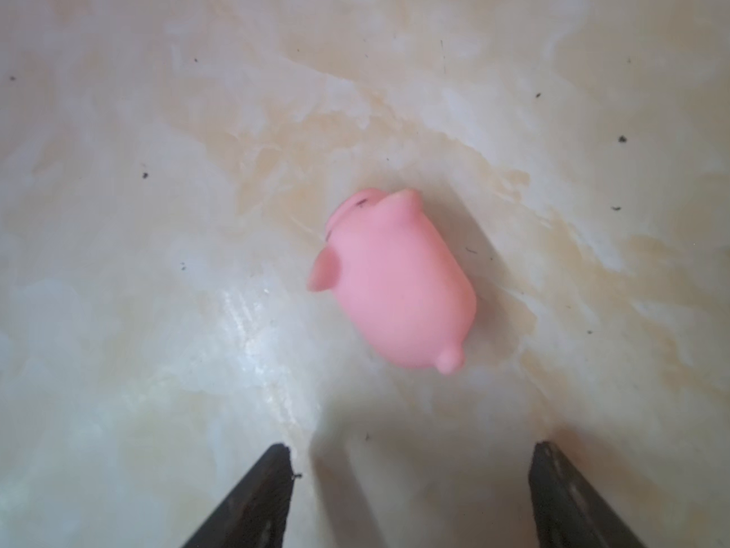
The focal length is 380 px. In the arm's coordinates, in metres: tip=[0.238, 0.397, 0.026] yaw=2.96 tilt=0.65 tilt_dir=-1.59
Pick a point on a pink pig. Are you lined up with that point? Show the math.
Pink pig: pixel (388, 266)
Where the gripper would land if lowered straight down: (413, 453)
Gap right in the image ~ -0.003 m
Gap up in the image ~ 0.046 m
Image right, in the arm's axes = (cos(yaw), sin(yaw)) = (cos(2.96), sin(2.96)) = (-0.984, 0.181)
Image up, in the arm's axes = (-sin(yaw), cos(yaw)) = (-0.181, -0.984)
Move = gap right * image right + gap up * image up = -0.003 * (-0.984, 0.181) + 0.046 * (-0.181, -0.984) = (-0.005, -0.046) m
New position = tip + move = (0.238, 0.397) + (-0.005, -0.046) = (0.233, 0.351) m
Distance to move = sqrt((-0.005)**2 + (-0.046)**2) = 0.046 m
Lined up (within 0.02 m)? 0.046 >= 0.02, so no
